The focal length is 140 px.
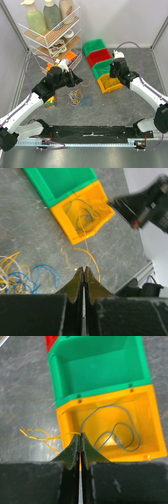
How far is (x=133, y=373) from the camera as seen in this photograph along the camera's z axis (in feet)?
0.915

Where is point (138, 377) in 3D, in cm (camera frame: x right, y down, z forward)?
(10.1, -7.9, 25.5)

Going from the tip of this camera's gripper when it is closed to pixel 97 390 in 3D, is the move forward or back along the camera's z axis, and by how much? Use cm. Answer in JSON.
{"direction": "forward", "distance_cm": 8.4}

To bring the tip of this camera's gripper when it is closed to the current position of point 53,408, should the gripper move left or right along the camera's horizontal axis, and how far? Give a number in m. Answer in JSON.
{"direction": "left", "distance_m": 0.068}

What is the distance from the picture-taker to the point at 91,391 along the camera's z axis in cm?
23.4

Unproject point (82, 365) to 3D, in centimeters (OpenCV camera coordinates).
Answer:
(-0.4, -12.6, 31.6)

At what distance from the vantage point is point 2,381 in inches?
13.22

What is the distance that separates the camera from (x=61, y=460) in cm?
8.1

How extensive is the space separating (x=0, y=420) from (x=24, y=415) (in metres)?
0.064

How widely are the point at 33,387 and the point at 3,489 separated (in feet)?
1.076

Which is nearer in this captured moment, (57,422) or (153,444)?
(153,444)

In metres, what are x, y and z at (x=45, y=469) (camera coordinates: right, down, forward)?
(-0.010, 0.013, 0.036)

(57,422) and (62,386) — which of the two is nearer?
(62,386)

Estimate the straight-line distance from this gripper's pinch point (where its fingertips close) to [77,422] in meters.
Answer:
0.158

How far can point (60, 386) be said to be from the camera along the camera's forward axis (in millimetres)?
274

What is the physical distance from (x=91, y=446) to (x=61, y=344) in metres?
0.223

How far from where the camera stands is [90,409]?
304 millimetres

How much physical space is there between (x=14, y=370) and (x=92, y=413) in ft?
0.728

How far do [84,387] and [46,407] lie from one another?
0.333 feet

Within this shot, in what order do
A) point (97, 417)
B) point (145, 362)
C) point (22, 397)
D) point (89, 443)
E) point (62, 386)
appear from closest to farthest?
point (89, 443), point (145, 362), point (62, 386), point (97, 417), point (22, 397)

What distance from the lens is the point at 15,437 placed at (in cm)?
32.3

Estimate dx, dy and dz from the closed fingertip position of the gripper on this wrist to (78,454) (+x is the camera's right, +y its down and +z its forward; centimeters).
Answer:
(0.0, 0.8, -4.4)

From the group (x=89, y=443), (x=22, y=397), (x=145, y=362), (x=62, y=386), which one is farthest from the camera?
(x=22, y=397)

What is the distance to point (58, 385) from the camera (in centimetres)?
27.5

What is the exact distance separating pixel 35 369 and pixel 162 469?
0.354 meters

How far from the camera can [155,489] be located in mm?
30
